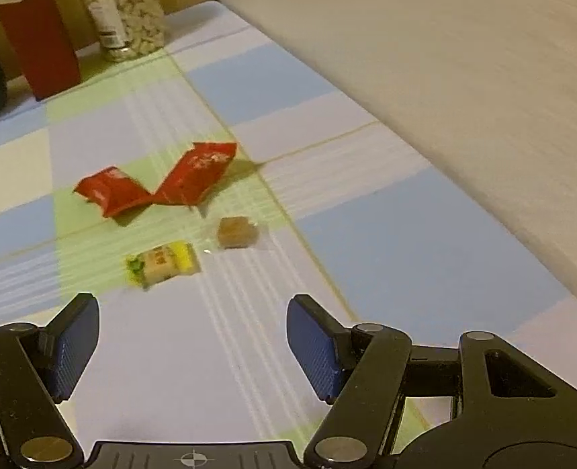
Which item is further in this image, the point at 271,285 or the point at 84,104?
the point at 84,104

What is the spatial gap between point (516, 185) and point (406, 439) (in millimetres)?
170

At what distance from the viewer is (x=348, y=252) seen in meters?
0.330

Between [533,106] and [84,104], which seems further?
[84,104]

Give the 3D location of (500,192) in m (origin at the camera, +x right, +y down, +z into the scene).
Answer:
(0.144, -0.025, 0.318)

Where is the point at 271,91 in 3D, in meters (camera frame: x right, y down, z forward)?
(-0.015, -0.144, 0.494)

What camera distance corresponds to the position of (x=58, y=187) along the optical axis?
1.430 feet

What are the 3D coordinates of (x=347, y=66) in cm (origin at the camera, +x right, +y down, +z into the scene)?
(5.9, -15.4, 44.9)

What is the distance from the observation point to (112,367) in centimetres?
28.9

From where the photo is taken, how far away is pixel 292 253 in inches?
13.24

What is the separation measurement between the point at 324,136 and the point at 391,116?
0.061m

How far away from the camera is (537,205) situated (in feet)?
0.937

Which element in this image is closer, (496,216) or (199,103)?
(496,216)

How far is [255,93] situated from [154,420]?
0.342 m

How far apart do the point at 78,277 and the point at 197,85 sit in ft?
0.895

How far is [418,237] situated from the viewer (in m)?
0.328

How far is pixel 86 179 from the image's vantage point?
39.3 cm

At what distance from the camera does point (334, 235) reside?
0.343m

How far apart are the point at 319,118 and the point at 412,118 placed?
3.68 inches

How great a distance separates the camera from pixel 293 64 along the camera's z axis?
1.724 ft

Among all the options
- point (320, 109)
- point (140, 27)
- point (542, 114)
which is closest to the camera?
point (542, 114)

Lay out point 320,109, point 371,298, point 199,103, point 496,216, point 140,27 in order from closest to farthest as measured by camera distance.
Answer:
point 371,298
point 496,216
point 320,109
point 199,103
point 140,27

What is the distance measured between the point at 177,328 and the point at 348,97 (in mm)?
272
